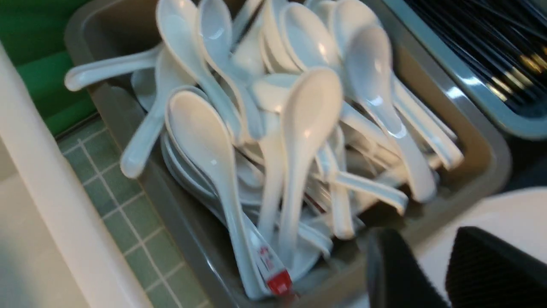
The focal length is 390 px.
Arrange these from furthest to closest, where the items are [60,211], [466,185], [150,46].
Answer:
1. [150,46]
2. [466,185]
3. [60,211]

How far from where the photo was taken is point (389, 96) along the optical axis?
10.79 inches

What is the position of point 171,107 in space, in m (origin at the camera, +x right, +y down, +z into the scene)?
(-0.070, -0.034, 0.260)

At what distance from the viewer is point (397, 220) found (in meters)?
0.268

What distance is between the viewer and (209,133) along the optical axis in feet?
0.865

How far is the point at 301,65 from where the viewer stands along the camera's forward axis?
0.258m

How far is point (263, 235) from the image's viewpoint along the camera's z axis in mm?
266

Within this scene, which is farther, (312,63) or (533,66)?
(533,66)

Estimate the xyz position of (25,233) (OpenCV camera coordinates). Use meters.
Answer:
(-0.209, 0.063, 0.325)

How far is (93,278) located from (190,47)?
6.75 inches

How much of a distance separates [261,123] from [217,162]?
1.60 inches

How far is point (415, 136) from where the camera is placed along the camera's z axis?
276 mm

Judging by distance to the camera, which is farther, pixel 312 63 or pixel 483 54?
pixel 483 54

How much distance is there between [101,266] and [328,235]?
0.516ft

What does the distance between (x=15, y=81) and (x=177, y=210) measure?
0.117 meters

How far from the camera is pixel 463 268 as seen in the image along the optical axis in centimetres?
10.1

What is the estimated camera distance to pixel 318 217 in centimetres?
28.9

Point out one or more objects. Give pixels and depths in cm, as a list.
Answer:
- plate [512,209]: 30.5 cm
